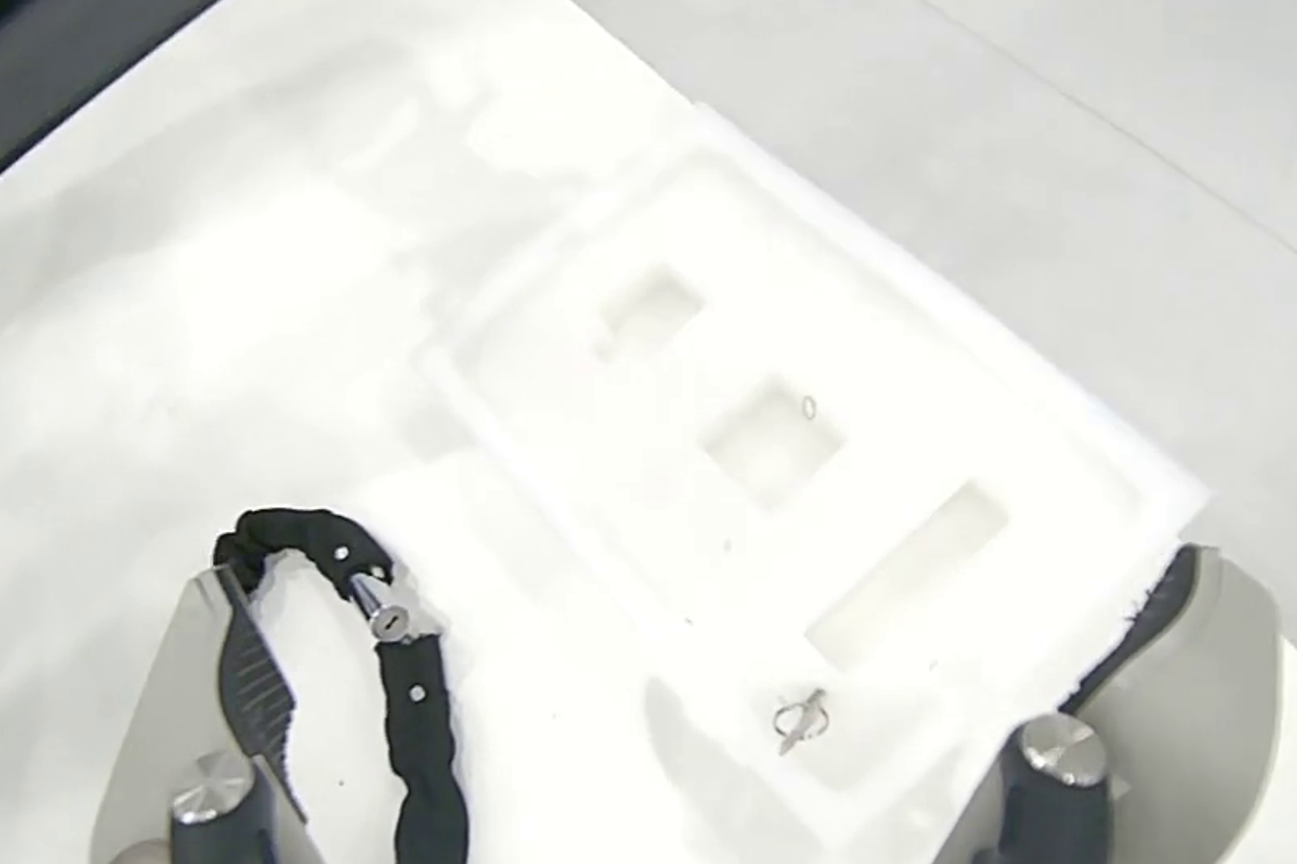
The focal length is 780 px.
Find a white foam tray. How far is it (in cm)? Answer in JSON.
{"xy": [820, 480], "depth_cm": 33.8}
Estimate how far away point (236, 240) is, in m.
0.487
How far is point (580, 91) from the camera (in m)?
0.471
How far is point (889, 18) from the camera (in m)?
1.240
